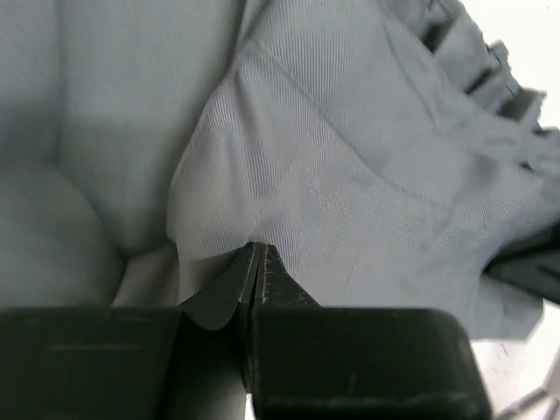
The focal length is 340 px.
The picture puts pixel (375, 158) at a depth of 7.4 in.
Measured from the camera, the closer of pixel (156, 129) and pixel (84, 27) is pixel (84, 27).
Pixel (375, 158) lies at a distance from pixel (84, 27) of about 5.7 in.
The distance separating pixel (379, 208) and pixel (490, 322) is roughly 7.4 in.
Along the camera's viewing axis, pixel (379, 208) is 7.8 in out.
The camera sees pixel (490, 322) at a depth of 11.6 in.
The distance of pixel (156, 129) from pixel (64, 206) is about 1.7 in.
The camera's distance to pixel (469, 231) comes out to 9.3 in.
